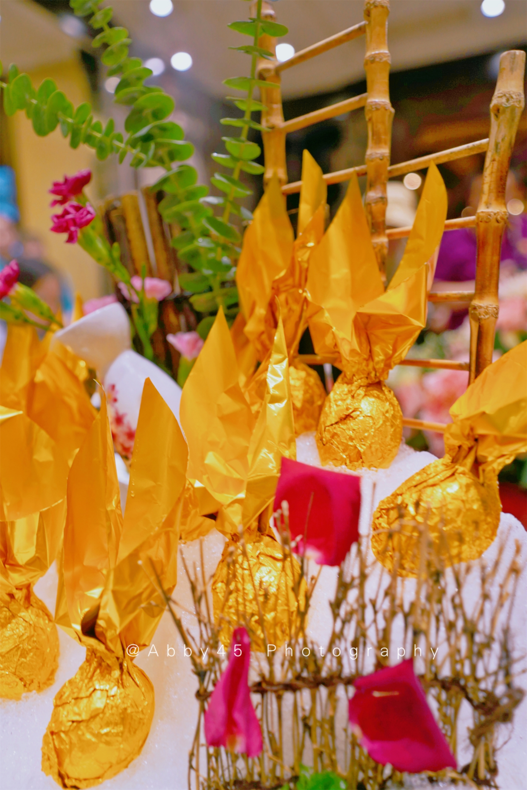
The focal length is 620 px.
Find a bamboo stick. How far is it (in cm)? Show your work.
Location: (399, 167)
Endpoints: (282, 189), (487, 146)
Span in the image = sqrt((487 - 282)**2 + (189 - 146)**2) = 209 px
Actual span ~ 10.3 cm
Distance = focal length * actual span / span in the image = 620 * 10.3 / 209 = 30.6 cm
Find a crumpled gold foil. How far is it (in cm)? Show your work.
Location: (368, 322)
Endpoints: (349, 467), (432, 166)
Span in the image = sqrt((432 - 349)**2 + (467 - 166)**2) = 312 px
Actual span ~ 14.7 cm
Distance = focal length * actual span / span in the image = 620 * 14.7 / 312 = 29.2 cm
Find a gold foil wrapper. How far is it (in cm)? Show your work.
Location: (436, 519)
Endpoints: (373, 551), (496, 489)
Span in the image = sqrt((496 - 373)**2 + (551 - 489)**2) = 138 px
Actual span ~ 5.3 cm
Distance = focal length * actual span / span in the image = 620 * 5.3 / 138 = 23.8 cm
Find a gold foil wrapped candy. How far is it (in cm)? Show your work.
Location: (115, 594)
Endpoints: (86, 787), (146, 382)
Span in the image = sqrt((146 - 86)**2 + (787 - 382)**2) = 409 px
Actual span ~ 15.4 cm
Distance = focal length * actual span / span in the image = 620 * 15.4 / 409 = 23.3 cm
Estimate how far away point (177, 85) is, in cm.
38.3
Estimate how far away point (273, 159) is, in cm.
35.5
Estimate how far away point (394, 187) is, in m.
0.332
